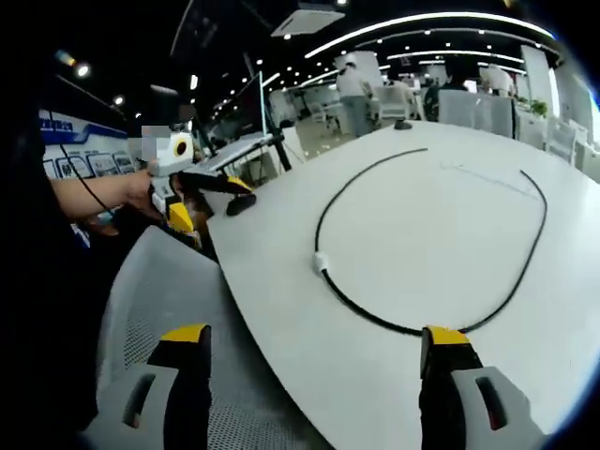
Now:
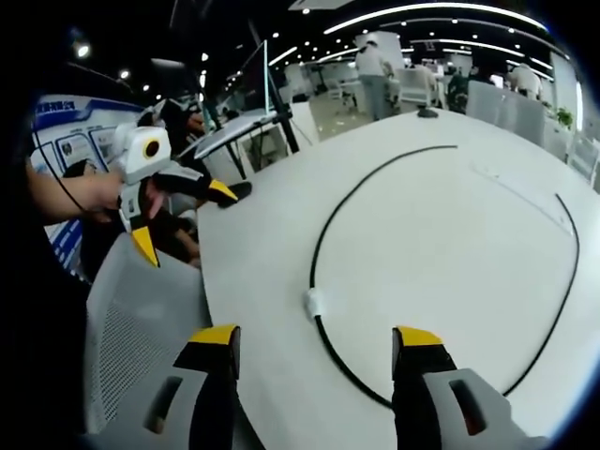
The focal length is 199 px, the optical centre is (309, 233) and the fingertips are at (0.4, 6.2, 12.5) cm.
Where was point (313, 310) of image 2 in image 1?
[320, 265]
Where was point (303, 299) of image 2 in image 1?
[309, 262]
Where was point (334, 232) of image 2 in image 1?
[328, 221]
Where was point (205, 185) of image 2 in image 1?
[224, 180]
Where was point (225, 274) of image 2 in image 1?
[240, 262]
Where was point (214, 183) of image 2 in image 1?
[231, 178]
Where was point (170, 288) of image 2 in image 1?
[191, 274]
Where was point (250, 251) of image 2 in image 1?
[261, 243]
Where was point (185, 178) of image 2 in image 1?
[206, 175]
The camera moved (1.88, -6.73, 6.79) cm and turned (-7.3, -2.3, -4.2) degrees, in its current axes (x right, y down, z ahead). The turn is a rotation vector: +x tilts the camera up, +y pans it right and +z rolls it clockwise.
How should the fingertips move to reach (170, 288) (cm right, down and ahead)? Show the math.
Same point in image 1: (191, 274)
Lens distortion: too large to triangulate
Depth by eye ≈ 24.9 cm
Right of the camera ≈ -22.0 cm
Down from the camera ≈ 8.7 cm
From the fingertips = (right, down, depth) - fingertips = (-22.0, 8.7, 24.9) - (0.4, 6.2, 12.5) = (-22.4, 2.5, 12.4) cm
Would closing now pinch that exact spot? no
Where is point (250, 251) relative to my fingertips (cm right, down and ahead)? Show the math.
Same point in image 1: (261, 243)
Lens distortion: small
Corrected for the turn = (261, 243) rotated by (7.3, 2.3, 4.2) degrees = (270, 214)
Disparity in y = 214 - 251 = -37 px
Pixels from centre = 214 - 233 = -19 px
Depth = (focal length × move down - pixels from centre × move ahead) / disparity = (199 × (-6.73) - (-19) × 6.79) / (-37) = (-1339.27 - (-129.01)) / (-37) = -1210.26 / (-37) = 32.7 cm
Right of the camera ≈ -9.9 cm
Down from the camera ≈ 3.2 cm
From the fingertips = (right, down, depth) - fingertips = (-9.9, 3.2, 32.7) - (0.4, 6.2, 12.5) = (-10.3, -3.0, 20.2) cm
Would closing now pinch that exact spot? no
